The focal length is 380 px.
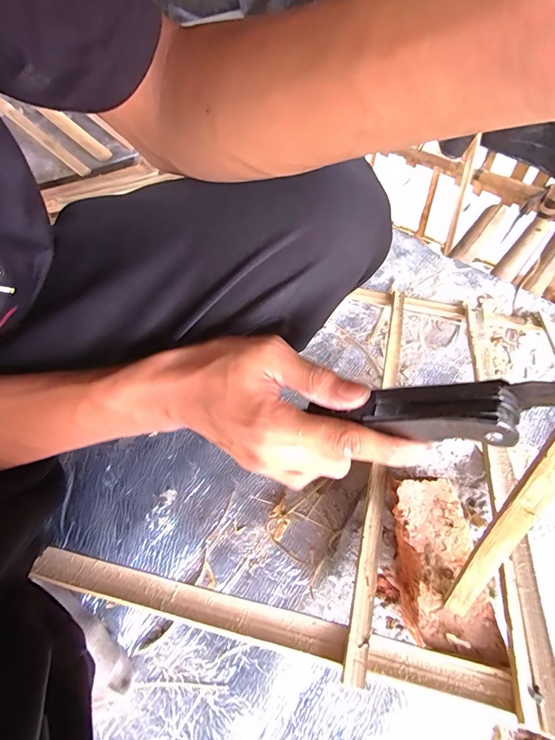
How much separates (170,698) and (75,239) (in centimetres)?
43.6

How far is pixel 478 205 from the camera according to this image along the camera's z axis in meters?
1.242

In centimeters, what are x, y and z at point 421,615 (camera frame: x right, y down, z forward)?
(11.0, 18.8, 29.1)

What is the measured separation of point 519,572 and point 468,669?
86 millimetres

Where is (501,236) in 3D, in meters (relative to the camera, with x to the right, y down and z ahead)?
(0.663, -0.395, 1.127)

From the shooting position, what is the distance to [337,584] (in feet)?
1.186

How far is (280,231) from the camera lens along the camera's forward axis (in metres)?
0.235

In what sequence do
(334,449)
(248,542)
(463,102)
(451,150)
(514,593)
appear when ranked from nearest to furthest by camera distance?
(463,102)
(334,449)
(514,593)
(248,542)
(451,150)

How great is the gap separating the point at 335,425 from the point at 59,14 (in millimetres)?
252

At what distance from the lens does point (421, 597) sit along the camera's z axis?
297 mm

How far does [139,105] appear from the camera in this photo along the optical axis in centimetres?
23.2

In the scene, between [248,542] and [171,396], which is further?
[248,542]

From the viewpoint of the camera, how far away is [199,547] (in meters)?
0.446

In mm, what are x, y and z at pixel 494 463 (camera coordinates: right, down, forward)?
(217, 93, 379)

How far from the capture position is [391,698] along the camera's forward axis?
0.366m

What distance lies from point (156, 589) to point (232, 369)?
0.686 ft

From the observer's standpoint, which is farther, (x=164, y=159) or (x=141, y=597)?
(x=141, y=597)

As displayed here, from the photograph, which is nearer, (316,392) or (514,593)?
(316,392)

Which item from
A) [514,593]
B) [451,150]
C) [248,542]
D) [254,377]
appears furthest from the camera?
[451,150]

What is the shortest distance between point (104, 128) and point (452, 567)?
1087mm

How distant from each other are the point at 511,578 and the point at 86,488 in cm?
45.8

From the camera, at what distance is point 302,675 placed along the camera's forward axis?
1.239 feet

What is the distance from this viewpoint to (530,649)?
0.266m
